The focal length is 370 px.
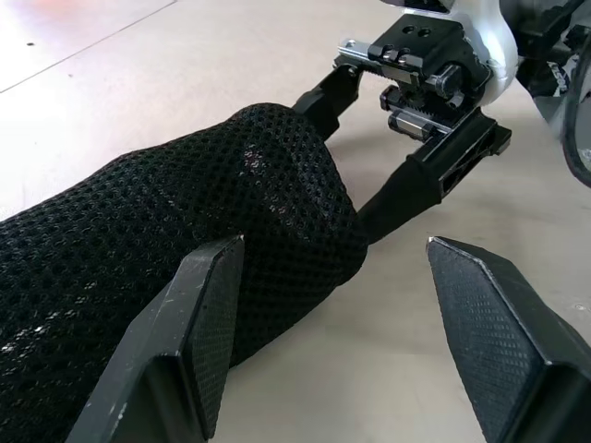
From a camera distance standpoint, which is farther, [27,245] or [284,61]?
[284,61]

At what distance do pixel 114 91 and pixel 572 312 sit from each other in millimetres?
303

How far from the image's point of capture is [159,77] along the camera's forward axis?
10.93 inches

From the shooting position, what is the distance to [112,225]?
115 millimetres

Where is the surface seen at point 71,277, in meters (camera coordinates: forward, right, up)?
(0.105, -0.065, -0.016)

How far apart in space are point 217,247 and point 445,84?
0.123 meters

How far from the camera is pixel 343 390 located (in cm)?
13.6

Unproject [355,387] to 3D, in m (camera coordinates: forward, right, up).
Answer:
(0.137, 0.022, -0.062)

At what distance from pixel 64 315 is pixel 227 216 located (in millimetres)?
56

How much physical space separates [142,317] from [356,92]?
0.609 feet

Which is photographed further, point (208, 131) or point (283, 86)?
point (283, 86)

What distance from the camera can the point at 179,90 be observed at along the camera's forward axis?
10.49 inches

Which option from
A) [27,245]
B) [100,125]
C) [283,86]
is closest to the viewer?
[27,245]

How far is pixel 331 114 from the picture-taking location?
0.209 meters

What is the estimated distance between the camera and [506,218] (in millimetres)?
197

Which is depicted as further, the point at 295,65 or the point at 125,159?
the point at 295,65

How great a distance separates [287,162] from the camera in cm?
14.4

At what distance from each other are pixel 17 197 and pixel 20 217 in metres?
0.072

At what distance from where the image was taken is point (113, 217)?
11.7cm

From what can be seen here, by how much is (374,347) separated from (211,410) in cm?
9.2

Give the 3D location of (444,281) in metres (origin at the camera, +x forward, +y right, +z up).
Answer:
(0.094, 0.038, -0.015)

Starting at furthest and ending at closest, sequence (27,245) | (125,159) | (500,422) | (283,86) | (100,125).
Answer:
(283,86) → (100,125) → (125,159) → (27,245) → (500,422)

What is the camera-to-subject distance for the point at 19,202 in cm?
17.3
